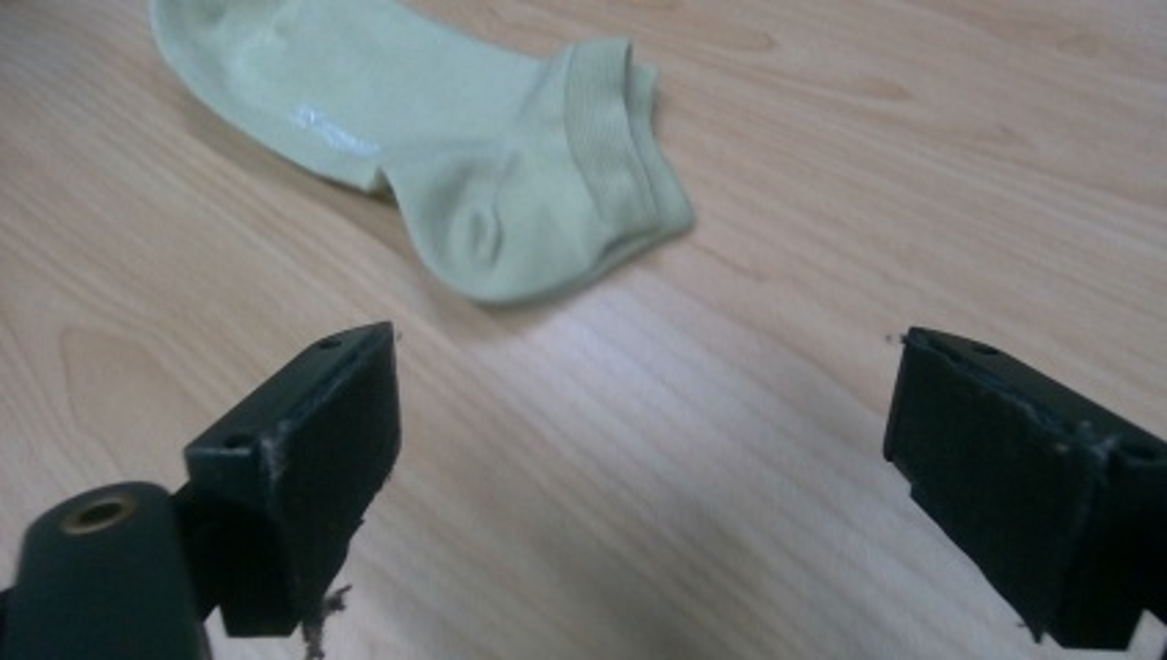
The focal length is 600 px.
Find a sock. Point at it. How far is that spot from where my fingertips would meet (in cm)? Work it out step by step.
Where the fingertips would meet: at (629, 364), depth ≈ 11.2 cm
Sock: at (505, 141), depth ≈ 18.2 cm
Forward = object depth - fingertip depth = 18.2 - 11.2 = 7.0 cm
Right of the fingertips ≈ -3.2 cm
Down from the fingertips ≈ -6.4 cm
Distance = √(forward² + right² + down²) = √(7.0² + (-3.2)² + (-6.4)²) = 10.0 cm
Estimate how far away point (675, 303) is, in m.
0.163
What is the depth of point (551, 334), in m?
0.160
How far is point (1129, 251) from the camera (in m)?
0.167
